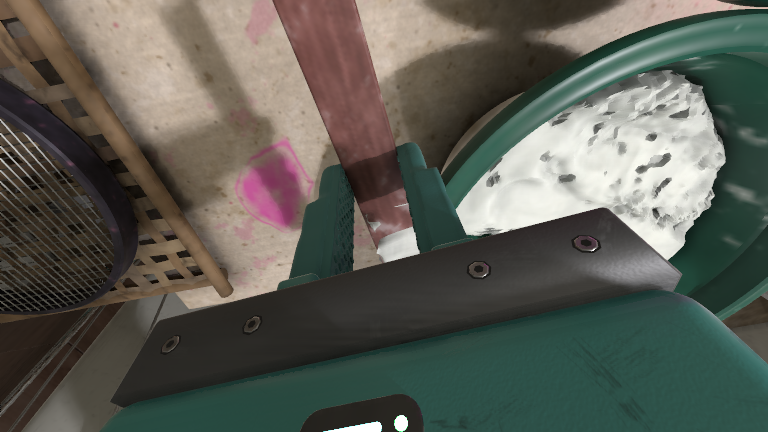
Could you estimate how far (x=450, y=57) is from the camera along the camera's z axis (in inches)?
11.14

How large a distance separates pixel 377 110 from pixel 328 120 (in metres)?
0.02

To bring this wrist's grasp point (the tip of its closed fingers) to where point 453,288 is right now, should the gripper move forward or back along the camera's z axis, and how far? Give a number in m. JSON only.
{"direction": "back", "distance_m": 0.093}

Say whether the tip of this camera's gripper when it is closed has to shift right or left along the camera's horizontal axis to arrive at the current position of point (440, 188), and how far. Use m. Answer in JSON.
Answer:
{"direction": "right", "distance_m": 0.025}

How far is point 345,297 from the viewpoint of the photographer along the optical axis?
64 mm

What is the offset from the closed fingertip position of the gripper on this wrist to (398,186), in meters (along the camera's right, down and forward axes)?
(0.013, 0.008, 0.001)

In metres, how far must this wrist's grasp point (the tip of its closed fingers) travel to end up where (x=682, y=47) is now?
0.17

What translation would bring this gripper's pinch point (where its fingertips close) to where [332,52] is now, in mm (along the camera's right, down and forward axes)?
(-15, -41, -35)

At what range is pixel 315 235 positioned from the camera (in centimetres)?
10.5

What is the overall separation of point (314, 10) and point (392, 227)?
105 mm

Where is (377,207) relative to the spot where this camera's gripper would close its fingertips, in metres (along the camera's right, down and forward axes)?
(0.002, 0.018, 0.008)

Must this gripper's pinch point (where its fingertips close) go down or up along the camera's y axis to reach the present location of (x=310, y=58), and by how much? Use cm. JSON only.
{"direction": "up", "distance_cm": 4.0}

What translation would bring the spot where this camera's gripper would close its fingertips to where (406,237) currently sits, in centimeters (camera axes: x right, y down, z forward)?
(1.8, 3.5, 2.0)

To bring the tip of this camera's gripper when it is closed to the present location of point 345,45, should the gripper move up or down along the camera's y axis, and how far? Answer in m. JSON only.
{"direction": "up", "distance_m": 0.044}

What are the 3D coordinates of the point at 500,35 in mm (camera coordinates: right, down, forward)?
(109, -169, 276)

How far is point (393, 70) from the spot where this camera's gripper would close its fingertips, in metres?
0.18

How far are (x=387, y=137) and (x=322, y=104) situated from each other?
0.105ft

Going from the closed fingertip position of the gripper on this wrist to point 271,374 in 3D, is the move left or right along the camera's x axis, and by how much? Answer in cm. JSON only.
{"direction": "left", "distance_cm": 1.6}

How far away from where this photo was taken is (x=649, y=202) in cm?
27.3

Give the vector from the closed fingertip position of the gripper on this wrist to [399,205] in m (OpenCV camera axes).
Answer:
(0.013, 0.017, 0.008)
